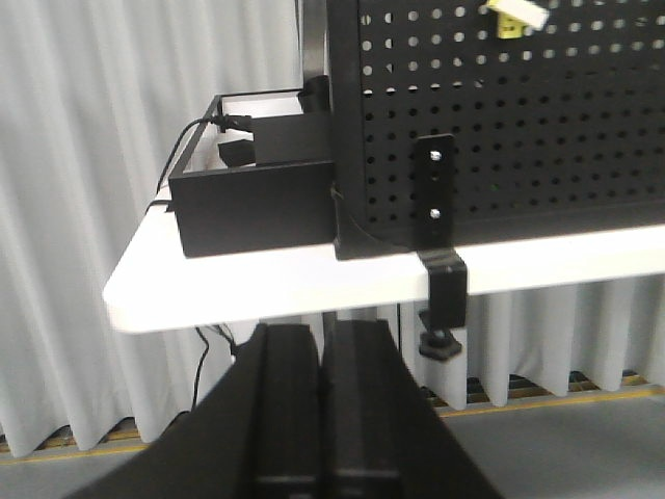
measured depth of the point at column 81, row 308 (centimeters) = 125.3
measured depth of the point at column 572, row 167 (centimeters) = 39.5
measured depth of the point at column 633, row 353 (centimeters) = 142.4
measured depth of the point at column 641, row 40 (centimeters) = 36.3
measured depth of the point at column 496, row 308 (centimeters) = 127.1
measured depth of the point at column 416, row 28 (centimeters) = 34.7
